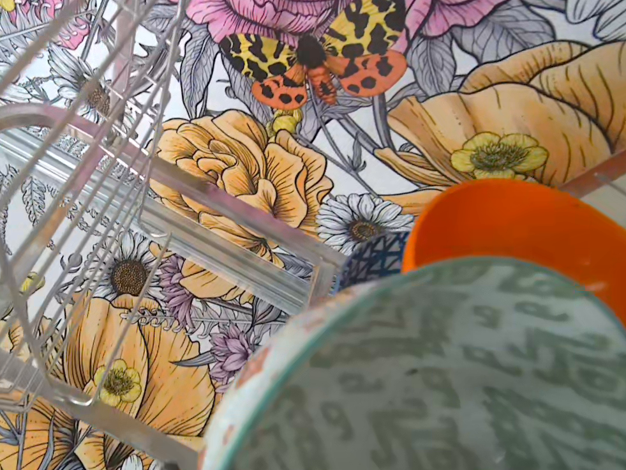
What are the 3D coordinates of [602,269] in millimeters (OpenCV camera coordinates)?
(126, 15, 241)

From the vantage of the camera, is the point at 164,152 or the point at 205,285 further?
the point at 205,285

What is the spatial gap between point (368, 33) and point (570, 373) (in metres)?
0.28

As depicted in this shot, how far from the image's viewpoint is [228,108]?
44.4 cm

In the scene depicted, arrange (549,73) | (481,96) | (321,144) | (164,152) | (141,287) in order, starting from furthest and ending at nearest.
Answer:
(141,287), (164,152), (321,144), (481,96), (549,73)

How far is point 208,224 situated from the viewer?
64.2cm

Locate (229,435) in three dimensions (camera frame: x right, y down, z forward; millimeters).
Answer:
(-16, 35, 78)

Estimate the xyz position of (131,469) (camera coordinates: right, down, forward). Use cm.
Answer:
(-23.3, 28.5, 51.0)

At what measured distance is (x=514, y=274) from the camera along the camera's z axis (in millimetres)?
127

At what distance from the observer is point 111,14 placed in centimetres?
37.5

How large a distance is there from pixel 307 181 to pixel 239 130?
0.317ft

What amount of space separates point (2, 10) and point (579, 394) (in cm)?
55.9

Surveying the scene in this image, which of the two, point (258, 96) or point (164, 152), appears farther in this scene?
point (164, 152)

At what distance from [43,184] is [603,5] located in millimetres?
636

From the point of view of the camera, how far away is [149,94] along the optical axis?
454 mm

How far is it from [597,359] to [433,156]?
318 mm

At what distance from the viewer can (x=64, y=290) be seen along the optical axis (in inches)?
21.26

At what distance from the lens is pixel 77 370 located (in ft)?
1.70

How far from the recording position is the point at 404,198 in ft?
1.60

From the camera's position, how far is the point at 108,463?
0.50 m

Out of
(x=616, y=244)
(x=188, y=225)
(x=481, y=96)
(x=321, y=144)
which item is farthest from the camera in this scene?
(x=188, y=225)

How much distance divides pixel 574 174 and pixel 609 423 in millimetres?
319

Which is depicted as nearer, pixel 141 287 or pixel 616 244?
pixel 616 244
